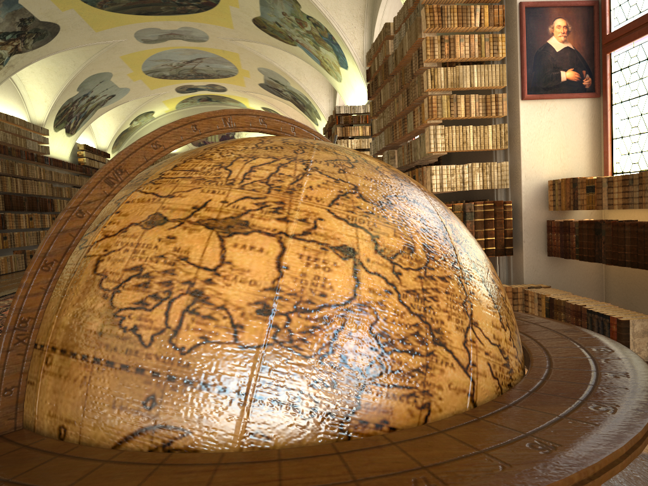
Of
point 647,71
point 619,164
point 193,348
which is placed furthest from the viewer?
point 619,164

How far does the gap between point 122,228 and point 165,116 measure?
31.6m

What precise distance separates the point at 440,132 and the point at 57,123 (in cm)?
1982

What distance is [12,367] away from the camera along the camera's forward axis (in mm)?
722

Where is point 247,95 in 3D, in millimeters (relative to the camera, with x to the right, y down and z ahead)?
(-3746, -7745, 27334)

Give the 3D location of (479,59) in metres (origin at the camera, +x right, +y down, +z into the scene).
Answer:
(1.65, -2.06, 5.95)

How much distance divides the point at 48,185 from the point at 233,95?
10907 millimetres

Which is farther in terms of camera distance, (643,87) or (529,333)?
(643,87)

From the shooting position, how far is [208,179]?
2.62 feet

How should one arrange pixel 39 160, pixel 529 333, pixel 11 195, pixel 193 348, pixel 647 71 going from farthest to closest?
1. pixel 39 160
2. pixel 11 195
3. pixel 647 71
4. pixel 529 333
5. pixel 193 348

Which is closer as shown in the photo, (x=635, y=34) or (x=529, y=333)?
(x=529, y=333)

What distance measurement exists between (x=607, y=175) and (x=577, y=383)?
574 cm

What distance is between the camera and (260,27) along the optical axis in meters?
16.8

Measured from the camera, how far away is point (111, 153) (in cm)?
2940

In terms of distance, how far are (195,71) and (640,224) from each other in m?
22.0

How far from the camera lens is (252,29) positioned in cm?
1719

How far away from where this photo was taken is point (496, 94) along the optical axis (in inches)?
232

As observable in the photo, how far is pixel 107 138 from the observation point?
1108 inches

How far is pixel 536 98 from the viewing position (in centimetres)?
588

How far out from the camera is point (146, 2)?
15.9 meters

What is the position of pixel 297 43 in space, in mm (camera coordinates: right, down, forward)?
(-791, -6200, 16497)

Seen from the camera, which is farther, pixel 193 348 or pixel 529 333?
pixel 529 333

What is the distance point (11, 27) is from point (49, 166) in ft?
22.6
